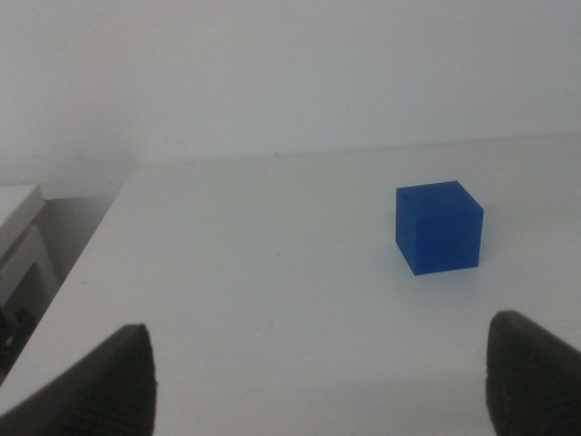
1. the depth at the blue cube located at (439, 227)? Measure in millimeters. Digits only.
393
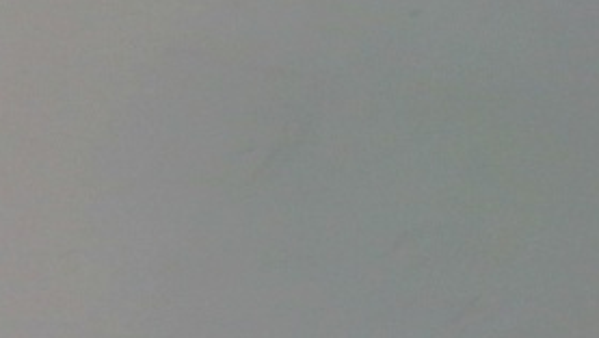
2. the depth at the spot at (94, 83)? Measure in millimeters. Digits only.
343
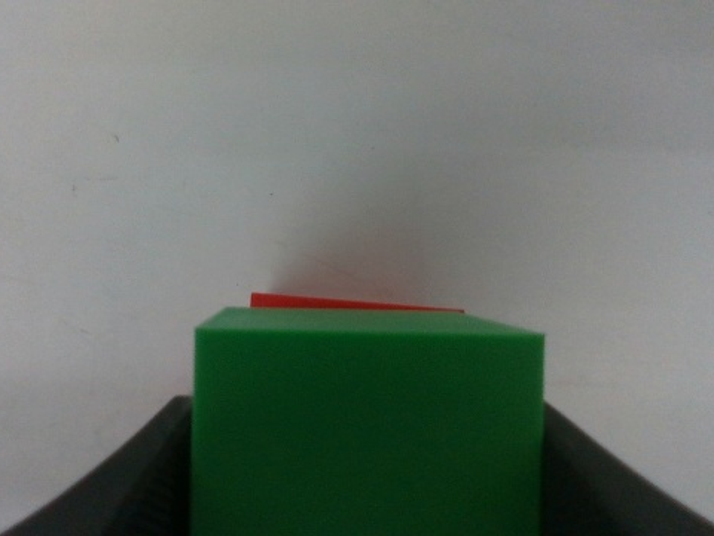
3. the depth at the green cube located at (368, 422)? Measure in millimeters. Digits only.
107
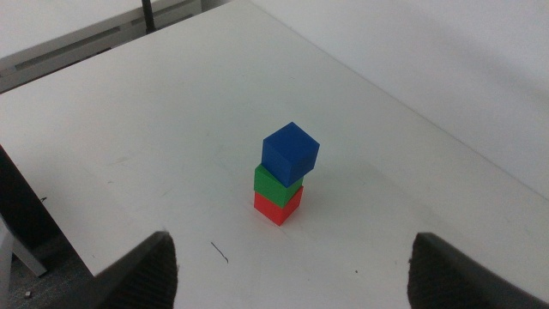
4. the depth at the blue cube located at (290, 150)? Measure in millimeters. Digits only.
457
